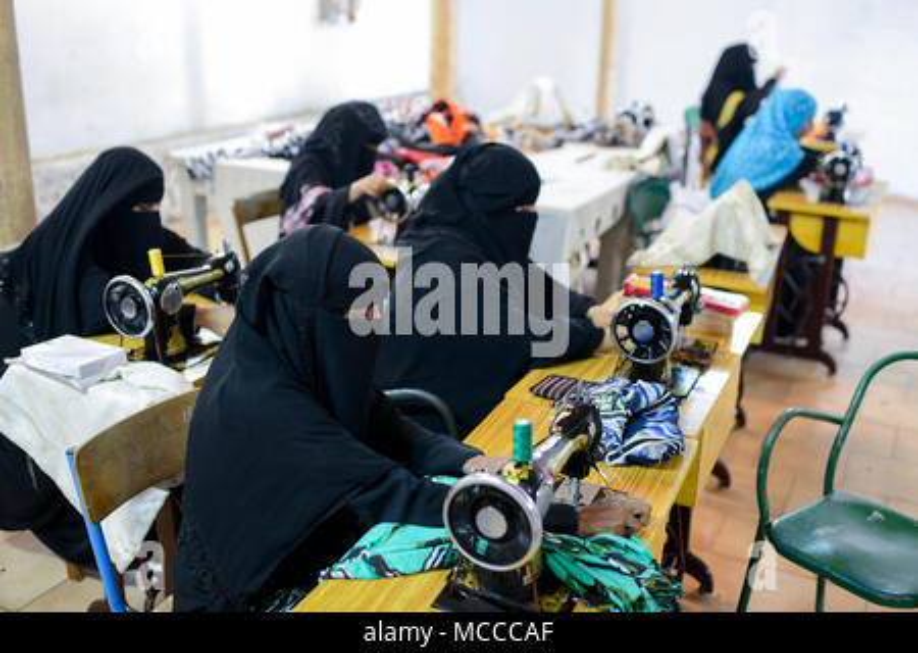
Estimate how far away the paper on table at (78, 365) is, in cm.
224.8
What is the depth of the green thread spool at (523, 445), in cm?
139.2
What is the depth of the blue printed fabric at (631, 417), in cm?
202.3
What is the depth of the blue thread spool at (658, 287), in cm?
228.5
